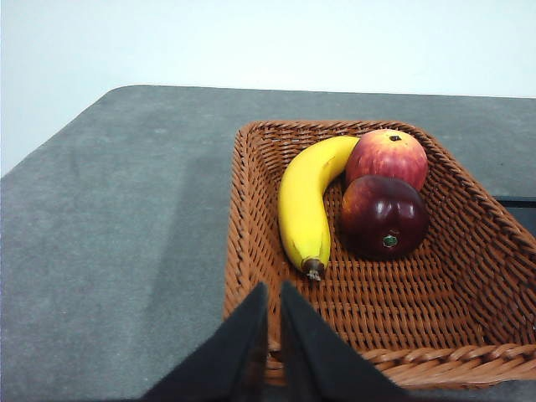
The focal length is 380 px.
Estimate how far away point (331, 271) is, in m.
0.285
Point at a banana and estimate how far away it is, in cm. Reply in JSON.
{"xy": [304, 226], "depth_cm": 27.2}
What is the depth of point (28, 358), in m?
0.226
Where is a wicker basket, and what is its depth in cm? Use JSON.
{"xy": [441, 316], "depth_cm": 25.4}
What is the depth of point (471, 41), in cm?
66.6
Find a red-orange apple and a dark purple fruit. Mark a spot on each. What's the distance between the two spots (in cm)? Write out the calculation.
Red-orange apple: pixel (383, 152), depth ~ 31.9 cm
Dark purple fruit: pixel (383, 217), depth ~ 27.0 cm
Offset across the image ~ 5.4 cm
Depth offset = 31.9 - 27.0 = 4.9 cm
Total distance = sqrt(offset across the image**2 + depth offset**2) = sqrt(5.4**2 + 4.9**2) = 7.3 cm
